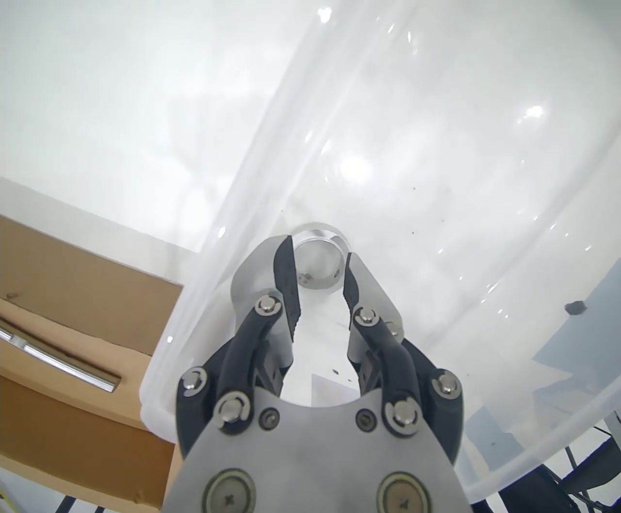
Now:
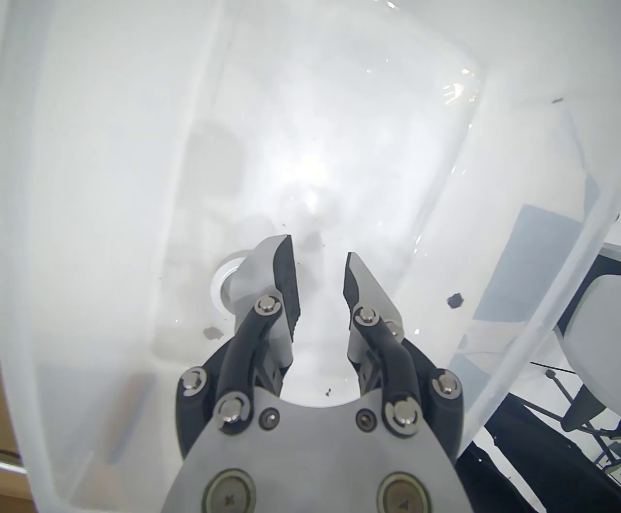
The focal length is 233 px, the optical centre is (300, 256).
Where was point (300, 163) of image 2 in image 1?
[451, 132]
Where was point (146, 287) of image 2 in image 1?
[259, 222]
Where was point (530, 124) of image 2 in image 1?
out of view
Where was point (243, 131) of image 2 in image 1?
[408, 84]
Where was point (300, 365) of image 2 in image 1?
hidden
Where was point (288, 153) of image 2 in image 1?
[444, 119]
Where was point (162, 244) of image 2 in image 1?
[290, 181]
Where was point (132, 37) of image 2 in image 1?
out of view
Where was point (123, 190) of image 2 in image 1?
[274, 117]
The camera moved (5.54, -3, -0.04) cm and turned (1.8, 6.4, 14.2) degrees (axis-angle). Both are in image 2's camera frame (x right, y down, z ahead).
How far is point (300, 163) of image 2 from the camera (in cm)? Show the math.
Match in image 1: (451, 132)
Lens distortion: small
Without the rotation = (451, 132) rotated by (-1.8, -6.4, -14.2) degrees = (384, 120)
Shift in x = 384 - 300 = 84 px
Pixels from centre = 384 - 300 = 84 px
Depth = (focal length * move right - pixels from centre * move ahead) / shift = (233 * 5.54 - 84 * (-0.04)) / 84 = (1290.82 - (-3.36)) / 84 = 1294.18 / 84 = 15.4 cm
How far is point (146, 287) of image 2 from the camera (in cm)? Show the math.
Match in image 1: (259, 222)
Lens distortion: small
Without the rotation = (259, 222) rotated by (-1.8, -6.4, -14.2) degrees = (226, 243)
Shift in x = 226 - 146 = 80 px
Pixels from centre = 226 - 300 = -74 px
Depth = (focal length * move right - pixels from centre * move ahead) / shift = (233 * 5.54 - (-74) * (-0.04)) / 80 = (1290.82 - 2.96) / 80 = 1287.86 / 80 = 16.1 cm
